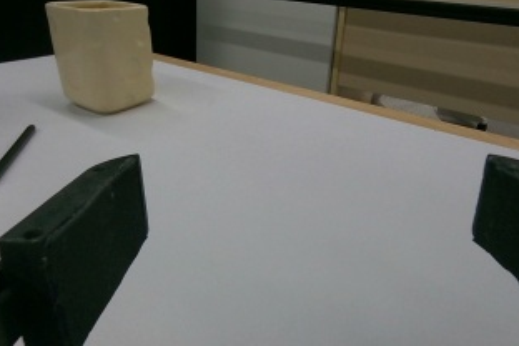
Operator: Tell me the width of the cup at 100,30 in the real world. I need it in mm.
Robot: Approximately 96 mm.
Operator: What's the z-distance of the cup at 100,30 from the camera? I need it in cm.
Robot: Roughly 35.4 cm from the viewpoint.
